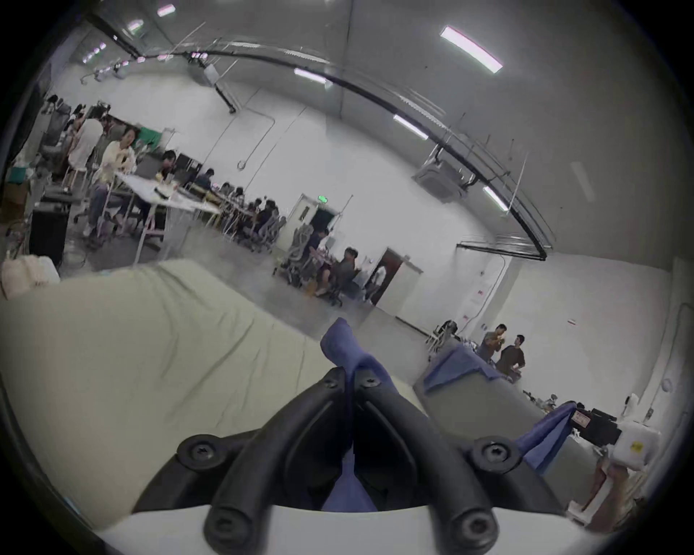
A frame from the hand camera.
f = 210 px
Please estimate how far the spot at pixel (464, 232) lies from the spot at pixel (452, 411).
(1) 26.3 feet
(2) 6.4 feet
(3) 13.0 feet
1
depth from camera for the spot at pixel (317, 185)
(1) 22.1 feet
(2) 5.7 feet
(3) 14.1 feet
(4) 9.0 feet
1
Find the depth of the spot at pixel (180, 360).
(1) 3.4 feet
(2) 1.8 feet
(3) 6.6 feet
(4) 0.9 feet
2
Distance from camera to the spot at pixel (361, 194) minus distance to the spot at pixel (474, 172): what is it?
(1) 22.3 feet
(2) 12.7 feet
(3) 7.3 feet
2
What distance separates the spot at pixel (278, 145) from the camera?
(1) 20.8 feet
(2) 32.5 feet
1
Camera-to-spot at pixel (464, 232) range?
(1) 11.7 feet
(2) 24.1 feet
2
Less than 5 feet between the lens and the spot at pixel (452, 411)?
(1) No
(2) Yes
2
